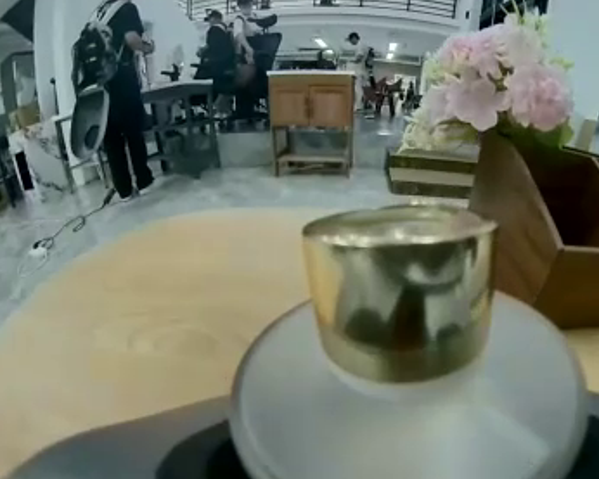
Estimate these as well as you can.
Please report the distance between the lens and the spot at (307, 125). (in metres) Round it. Digits only.
=> 1.7
Work out how far the spot at (334, 14) is from the spot at (158, 277). (in metres) Round it. Digits only.
=> 7.1
Determine whether the spot at (336, 175) is positioned farther from the camera than the spot at (334, 14). Write 1 for yes and 0 for no.
=> 0
If I'm looking through this camera, how far away is the spot at (589, 132) in metres? Round it. Digits only.
=> 1.2
Compute the depth of the spot at (236, 33) in camera coordinates. (in metres) Round it. Digits only.
=> 2.4
Guess how far the spot at (317, 12) is from the lens. (in metres) Round it. Digits only.
=> 5.1
From the viewpoint of this shot, is the spot at (158, 277) under 0.1m away? Write 1 for yes and 0 for no.
=> 0
